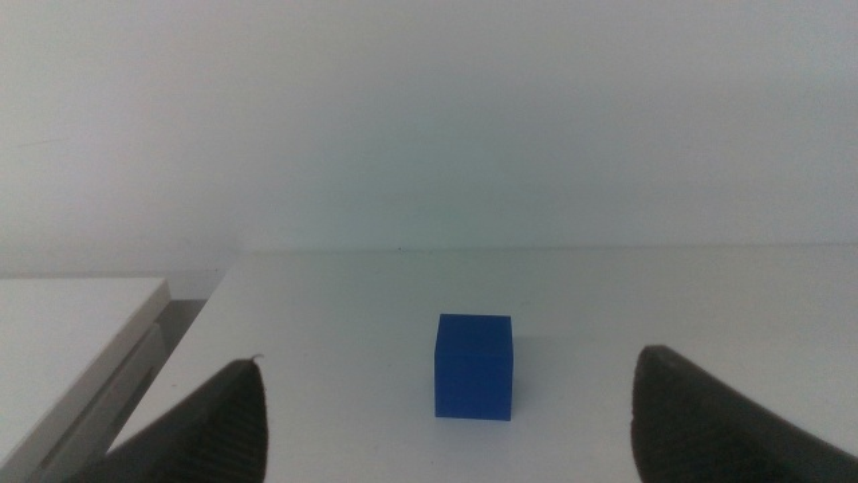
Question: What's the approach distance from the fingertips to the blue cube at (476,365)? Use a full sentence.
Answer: Along the tool axis, the blue cube at (476,365) sits beyond the tool tip by 9.1 inches.

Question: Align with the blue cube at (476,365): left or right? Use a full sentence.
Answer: Relative to the gripper, the blue cube at (476,365) is on the right.

